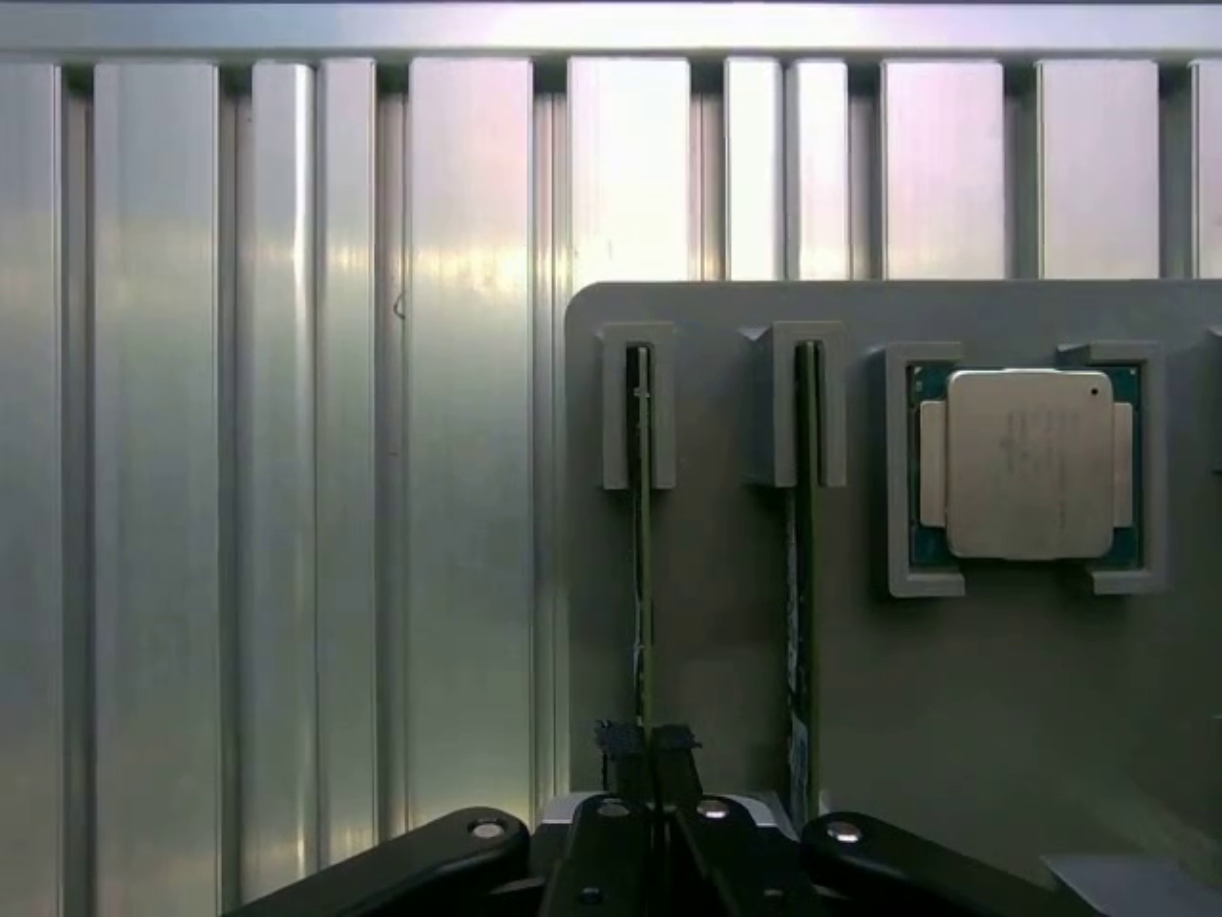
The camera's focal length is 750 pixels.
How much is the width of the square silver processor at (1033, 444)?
I'd say 3.8 cm.

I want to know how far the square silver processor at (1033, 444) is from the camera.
Close to 16.7 cm.

